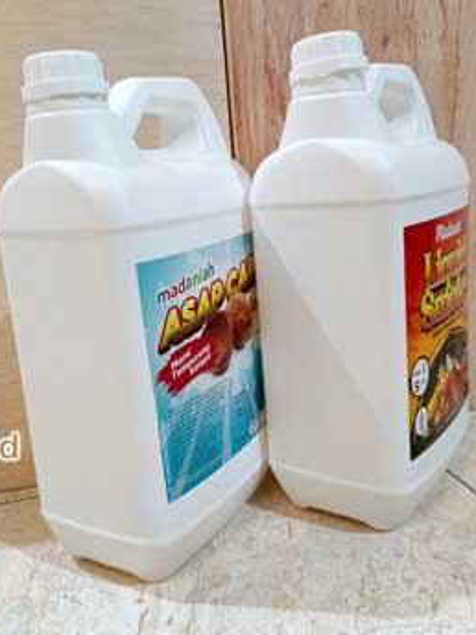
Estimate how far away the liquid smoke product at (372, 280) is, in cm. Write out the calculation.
Edges: (354, 30), (354, 521)
Actual span ≈ 36.2 cm
Span in the image = 521 - 30 = 491 px
Focal length ≈ 590 px
Distance from the camera = focal length * actual span / span in the image = 590 * 36.2 / 491 = 43.5 cm
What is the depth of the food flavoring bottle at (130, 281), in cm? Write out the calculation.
Edges: (98, 58), (136, 577)
Actual span ≈ 35.8 cm
Span in the image = sqrt((136 - 98)^2 + (577 - 58)^2) = 520 px
Distance from the camera = focal length * actual span / span in the image = 590 * 35.8 / 520 = 40.6 cm
